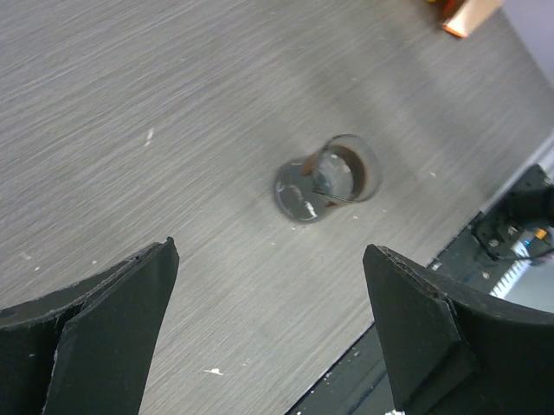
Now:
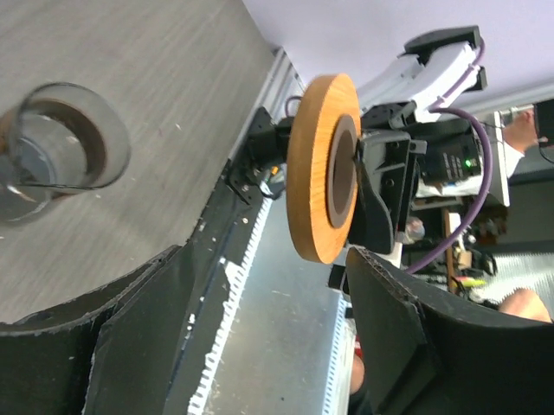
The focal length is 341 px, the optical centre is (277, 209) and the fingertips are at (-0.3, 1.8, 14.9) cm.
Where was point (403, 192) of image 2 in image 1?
out of view
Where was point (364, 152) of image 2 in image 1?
out of view
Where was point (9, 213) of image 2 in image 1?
[301, 214]
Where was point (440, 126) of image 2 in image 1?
out of view
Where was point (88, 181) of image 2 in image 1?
[351, 197]
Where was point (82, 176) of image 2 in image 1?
[348, 194]
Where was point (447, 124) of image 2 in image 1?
out of view
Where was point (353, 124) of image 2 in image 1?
out of view
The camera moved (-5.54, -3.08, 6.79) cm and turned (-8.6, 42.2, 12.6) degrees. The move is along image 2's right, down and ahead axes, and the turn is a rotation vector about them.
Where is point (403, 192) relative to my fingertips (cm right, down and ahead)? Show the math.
Same point in image 1: out of view, so can't triangulate
Depth ≈ 28.4 cm
Right of the camera = (x − centre x) × depth / focal length = (403 − 277) × 28.4 / 341 = 10.5 cm
Down from the camera = (y − centre y) × depth / focal length = (192 − 209) × 28.4 / 341 = -1.4 cm
Offset = (right, down, depth) − fingertips = (10.5, -1.4, 28.4) − (-0.3, 1.8, 14.9) = (10.8, -3.2, 13.5) cm
Would closing now pinch that exact spot? no
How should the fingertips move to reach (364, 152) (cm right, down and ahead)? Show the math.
Same point in image 1: out of view, so can't triangulate
Depth ≈ 20.6 cm
Right of the camera = (x − centre x) × depth / focal length = (364 − 277) × 20.6 / 341 = 5.3 cm
Down from the camera = (y − centre y) × depth / focal length = (152 − 209) × 20.6 / 341 = -3.4 cm
Offset = (right, down, depth) − fingertips = (5.3, -3.4, 20.6) − (-0.3, 1.8, 14.9) = (5.6, -5.2, 5.7) cm
Would closing now pinch that exact spot? no
